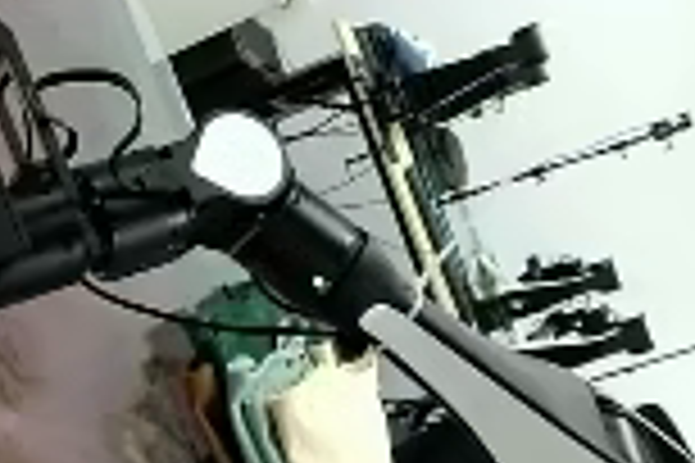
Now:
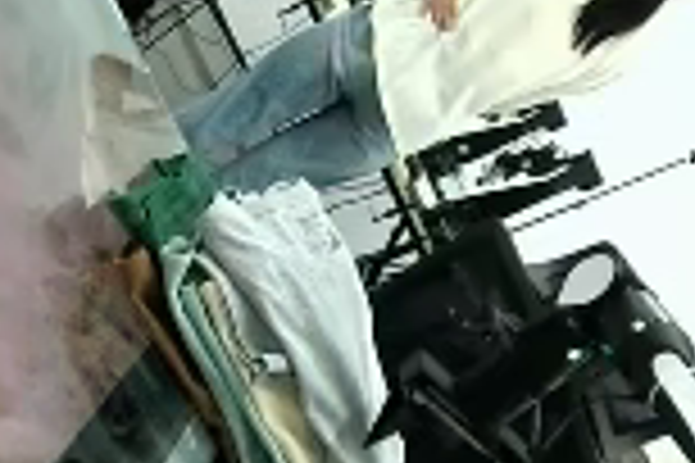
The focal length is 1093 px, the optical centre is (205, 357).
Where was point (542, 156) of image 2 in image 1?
[593, 319]
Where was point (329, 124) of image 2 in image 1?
hidden
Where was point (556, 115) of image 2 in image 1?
[610, 278]
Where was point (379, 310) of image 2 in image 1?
[419, 449]
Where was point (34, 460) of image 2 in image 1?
out of view
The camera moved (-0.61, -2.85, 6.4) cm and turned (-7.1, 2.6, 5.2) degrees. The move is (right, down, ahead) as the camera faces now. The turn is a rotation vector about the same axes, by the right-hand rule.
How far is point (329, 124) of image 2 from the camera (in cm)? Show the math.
Match in image 1: hidden, so can't triangulate
Estimated depth ≈ 240.2 cm
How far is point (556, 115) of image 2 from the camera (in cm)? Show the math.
Match in image 1: (610, 278)
Lens distortion: small
With the camera's turn undone = (610, 278) rotated by (7.1, -2.6, -5.2) degrees = (547, 108)
Shift in x = 547 - 556 = -9 px, too small to triangulate
Estimated depth ≈ 316.0 cm
